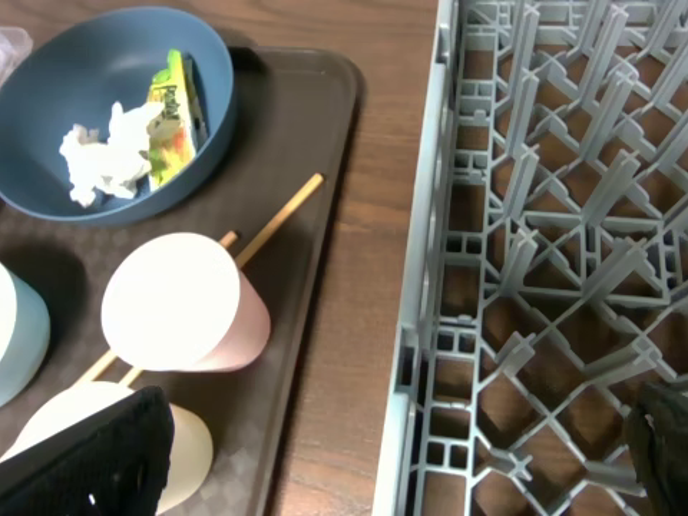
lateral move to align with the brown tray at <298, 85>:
8.3 cm to the left
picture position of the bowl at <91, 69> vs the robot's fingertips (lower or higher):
higher
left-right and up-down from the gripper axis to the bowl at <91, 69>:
26.5 cm to the left; 5.2 cm up
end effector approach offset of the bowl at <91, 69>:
36.0 cm
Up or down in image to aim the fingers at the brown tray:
up
